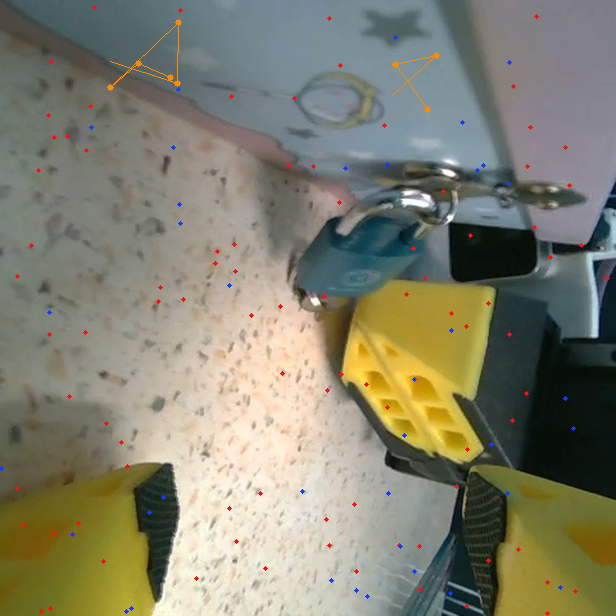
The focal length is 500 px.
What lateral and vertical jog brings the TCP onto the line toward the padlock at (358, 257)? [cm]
Right 0.9 cm; up 3.1 cm.

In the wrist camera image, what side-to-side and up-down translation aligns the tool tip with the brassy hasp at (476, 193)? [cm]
Right 3.3 cm; up 4.7 cm.

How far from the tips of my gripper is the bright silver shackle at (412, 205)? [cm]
5.8 cm.

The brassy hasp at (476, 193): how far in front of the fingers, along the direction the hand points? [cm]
3.5 cm.

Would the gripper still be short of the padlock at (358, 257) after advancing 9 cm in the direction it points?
No.

